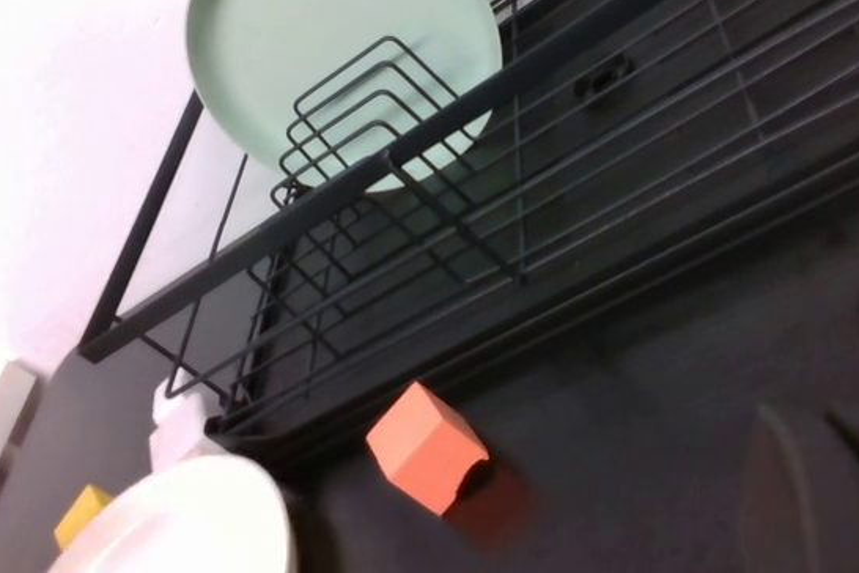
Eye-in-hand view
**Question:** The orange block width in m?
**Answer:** The real width of the orange block is roughly 0.05 m.

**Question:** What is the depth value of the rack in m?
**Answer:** The estimated depth of the rack from the camera is 0.51 m.

